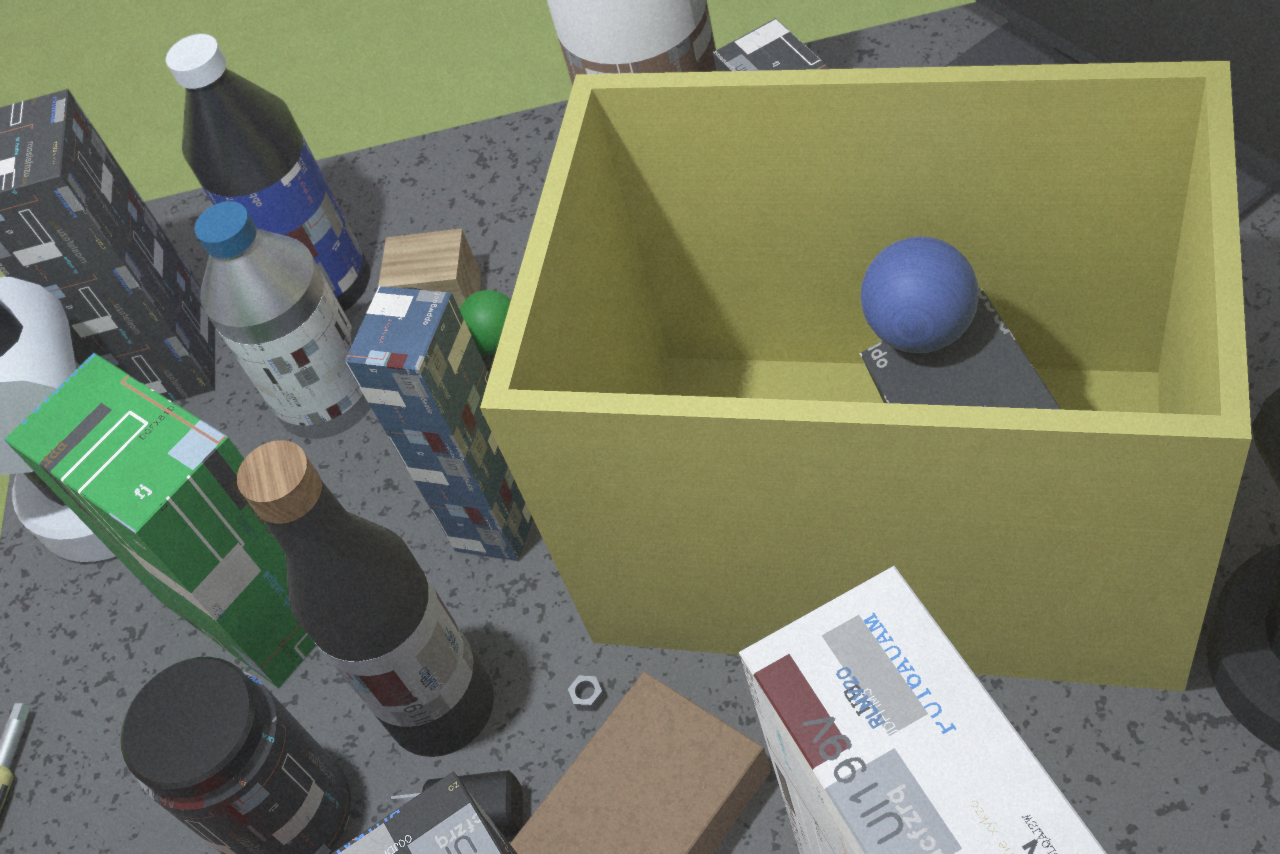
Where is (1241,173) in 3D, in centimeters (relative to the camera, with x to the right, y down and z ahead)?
(35.9, -15.1, 87.3)

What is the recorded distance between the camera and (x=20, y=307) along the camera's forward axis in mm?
798

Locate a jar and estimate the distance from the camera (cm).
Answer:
(233, 762), 65.0 cm

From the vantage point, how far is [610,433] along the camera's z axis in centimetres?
60.9

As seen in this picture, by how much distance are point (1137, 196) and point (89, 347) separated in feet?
1.994

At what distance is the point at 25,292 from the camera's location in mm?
809

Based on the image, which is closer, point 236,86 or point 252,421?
point 236,86

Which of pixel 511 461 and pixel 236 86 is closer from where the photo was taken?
pixel 511 461

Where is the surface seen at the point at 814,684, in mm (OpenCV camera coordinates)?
(52, 77, 436)

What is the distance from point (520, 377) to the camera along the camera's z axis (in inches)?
24.72

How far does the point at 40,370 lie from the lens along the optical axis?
0.775m

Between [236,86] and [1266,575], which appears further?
[236,86]

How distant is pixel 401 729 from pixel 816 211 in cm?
33.9

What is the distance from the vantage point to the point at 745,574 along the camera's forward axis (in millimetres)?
692

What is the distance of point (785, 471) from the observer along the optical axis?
0.610m

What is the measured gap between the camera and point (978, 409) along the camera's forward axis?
0.564 meters

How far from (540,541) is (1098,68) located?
38.8cm

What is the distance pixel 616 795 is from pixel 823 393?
27.1cm
